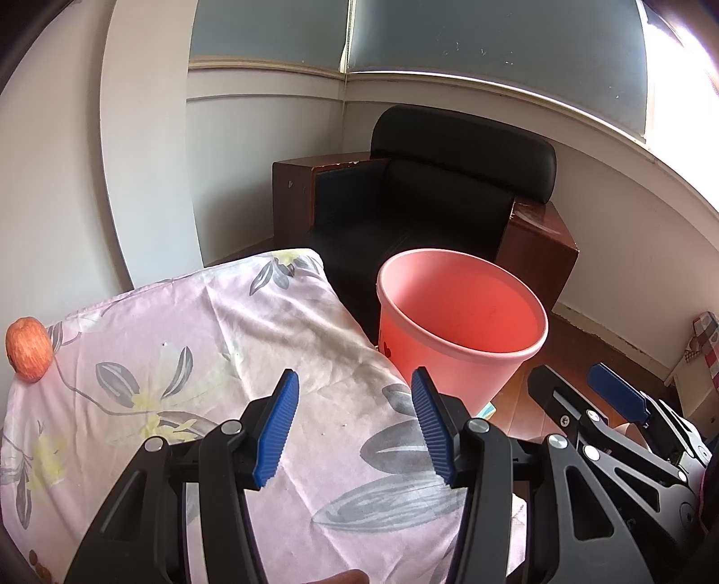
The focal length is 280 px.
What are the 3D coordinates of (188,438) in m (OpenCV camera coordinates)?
(-0.140, 0.111, 0.180)

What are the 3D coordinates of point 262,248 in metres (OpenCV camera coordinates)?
(-0.479, -0.285, 1.325)

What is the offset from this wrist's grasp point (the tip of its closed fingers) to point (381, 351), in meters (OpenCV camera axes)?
(0.030, 0.024, 0.219)

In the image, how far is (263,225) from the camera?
1.31m

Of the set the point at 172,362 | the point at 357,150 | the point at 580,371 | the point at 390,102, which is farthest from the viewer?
the point at 357,150

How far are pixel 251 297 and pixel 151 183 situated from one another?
0.63 metres

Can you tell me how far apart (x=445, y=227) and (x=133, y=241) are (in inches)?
41.57

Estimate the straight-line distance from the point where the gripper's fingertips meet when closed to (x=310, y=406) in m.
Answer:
0.11

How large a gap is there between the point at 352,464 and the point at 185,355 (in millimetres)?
199

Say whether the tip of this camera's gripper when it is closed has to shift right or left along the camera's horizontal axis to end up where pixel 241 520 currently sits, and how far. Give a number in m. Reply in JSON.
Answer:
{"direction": "left", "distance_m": 0.025}

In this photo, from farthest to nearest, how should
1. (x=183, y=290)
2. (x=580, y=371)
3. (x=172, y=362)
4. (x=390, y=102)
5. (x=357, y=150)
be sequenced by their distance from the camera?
1. (x=357, y=150)
2. (x=390, y=102)
3. (x=580, y=371)
4. (x=183, y=290)
5. (x=172, y=362)

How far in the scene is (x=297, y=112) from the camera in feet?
3.62

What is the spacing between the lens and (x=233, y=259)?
1204mm

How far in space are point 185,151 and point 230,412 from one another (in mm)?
799

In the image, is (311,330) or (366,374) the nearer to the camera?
(366,374)

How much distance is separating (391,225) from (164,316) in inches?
30.00

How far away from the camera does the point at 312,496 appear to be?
0.16 m

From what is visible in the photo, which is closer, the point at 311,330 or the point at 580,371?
the point at 311,330

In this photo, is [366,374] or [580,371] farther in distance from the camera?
[580,371]

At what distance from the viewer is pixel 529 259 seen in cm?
51.6

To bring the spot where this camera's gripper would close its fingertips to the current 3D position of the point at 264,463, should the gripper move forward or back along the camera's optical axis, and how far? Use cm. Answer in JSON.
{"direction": "back", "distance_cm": 6.2}

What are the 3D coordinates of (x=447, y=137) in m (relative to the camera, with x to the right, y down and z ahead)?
(0.367, -0.681, 0.937)

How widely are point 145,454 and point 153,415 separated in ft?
0.61

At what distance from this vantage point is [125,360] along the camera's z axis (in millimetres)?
223

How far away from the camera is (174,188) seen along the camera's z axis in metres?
0.65

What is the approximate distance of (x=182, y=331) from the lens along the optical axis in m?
0.27

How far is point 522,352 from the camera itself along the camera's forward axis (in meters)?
0.23
